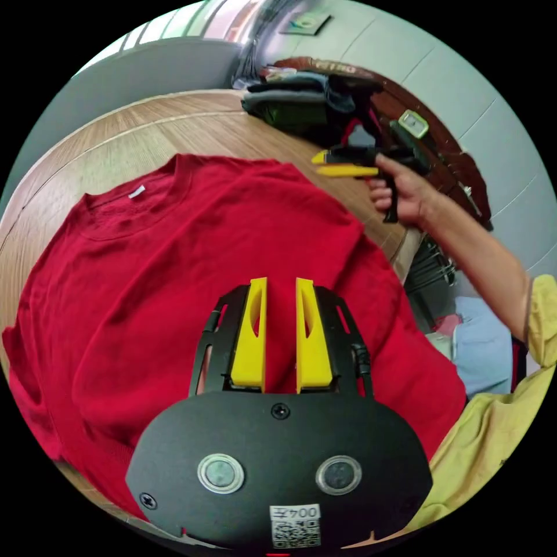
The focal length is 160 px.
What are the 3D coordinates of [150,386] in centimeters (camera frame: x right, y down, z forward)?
(-12.1, 9.5, 10.5)

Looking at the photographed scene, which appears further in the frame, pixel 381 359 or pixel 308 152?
pixel 308 152

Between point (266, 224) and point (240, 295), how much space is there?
140 millimetres

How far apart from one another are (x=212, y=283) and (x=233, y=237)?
0.213 ft

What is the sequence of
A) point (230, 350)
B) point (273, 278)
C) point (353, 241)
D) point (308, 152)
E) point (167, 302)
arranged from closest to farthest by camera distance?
1. point (230, 350)
2. point (167, 302)
3. point (273, 278)
4. point (353, 241)
5. point (308, 152)

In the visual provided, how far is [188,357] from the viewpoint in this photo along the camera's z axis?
5.16 inches

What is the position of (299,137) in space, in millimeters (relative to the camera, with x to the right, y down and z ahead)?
(69, -563, 478)

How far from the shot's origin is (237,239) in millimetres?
194

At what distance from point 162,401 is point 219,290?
126 mm

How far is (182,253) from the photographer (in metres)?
0.164

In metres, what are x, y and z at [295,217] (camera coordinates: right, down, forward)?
(0.021, -0.098, 0.230)

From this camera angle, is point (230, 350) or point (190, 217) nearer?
point (230, 350)

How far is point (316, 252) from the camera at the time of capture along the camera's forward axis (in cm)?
21.8

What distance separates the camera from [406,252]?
1.247ft

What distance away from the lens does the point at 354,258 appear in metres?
0.258

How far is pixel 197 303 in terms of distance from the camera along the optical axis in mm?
151

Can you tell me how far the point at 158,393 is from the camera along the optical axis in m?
0.104

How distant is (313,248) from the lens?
8.63 inches

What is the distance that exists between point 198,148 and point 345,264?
0.401 meters

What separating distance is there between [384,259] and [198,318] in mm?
326

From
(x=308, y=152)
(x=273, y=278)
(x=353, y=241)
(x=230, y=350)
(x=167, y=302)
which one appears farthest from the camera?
(x=308, y=152)

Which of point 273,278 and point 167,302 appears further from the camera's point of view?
point 273,278

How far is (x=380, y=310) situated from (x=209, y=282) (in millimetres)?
256
